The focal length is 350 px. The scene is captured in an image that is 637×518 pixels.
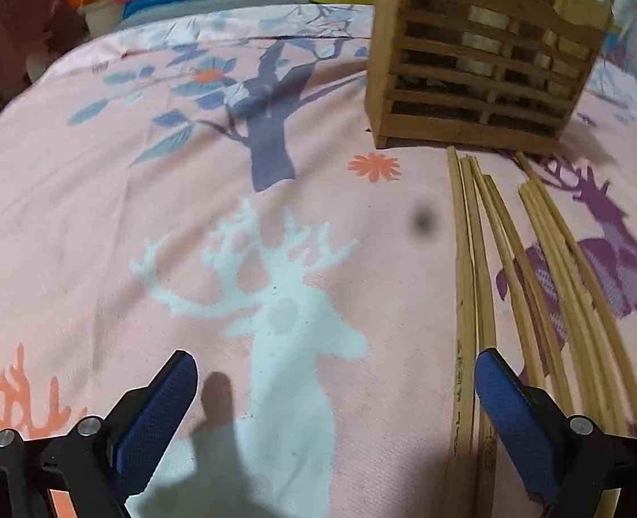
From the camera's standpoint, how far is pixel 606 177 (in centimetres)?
21.0

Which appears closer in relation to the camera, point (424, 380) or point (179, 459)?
point (179, 459)

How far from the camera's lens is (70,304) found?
0.435 ft

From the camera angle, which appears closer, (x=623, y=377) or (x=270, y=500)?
(x=270, y=500)

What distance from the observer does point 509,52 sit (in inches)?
6.03

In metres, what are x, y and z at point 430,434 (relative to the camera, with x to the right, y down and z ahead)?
(0.041, 0.065, 0.113)

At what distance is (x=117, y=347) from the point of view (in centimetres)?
12.4

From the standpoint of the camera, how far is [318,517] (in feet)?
0.309

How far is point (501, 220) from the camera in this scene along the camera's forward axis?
6.91 inches

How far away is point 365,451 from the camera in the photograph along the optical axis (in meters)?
0.109

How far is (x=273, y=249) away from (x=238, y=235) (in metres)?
0.018

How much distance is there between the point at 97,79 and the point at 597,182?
472mm

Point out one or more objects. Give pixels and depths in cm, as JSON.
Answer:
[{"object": "wooden holder", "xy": [481, 59], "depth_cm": 15.9}, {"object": "pink cloth", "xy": [109, 239], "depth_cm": 15.5}]

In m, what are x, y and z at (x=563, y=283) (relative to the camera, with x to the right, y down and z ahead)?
(0.129, 0.013, 0.150)

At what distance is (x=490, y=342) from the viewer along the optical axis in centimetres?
13.4

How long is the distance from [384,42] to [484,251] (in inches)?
5.14

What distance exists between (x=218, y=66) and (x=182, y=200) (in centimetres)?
17.3

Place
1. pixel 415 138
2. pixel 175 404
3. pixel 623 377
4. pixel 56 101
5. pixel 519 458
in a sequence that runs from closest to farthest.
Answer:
pixel 519 458 < pixel 175 404 < pixel 623 377 < pixel 415 138 < pixel 56 101
